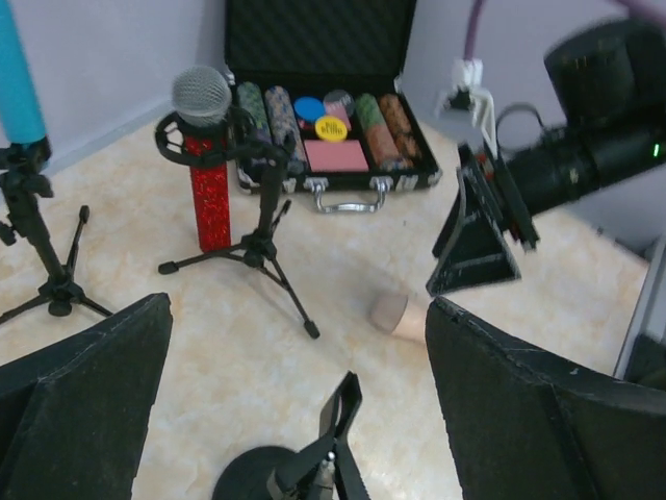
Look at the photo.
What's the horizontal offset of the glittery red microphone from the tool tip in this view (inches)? 3.1 to the left
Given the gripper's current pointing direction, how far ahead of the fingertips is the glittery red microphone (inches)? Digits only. 10.6
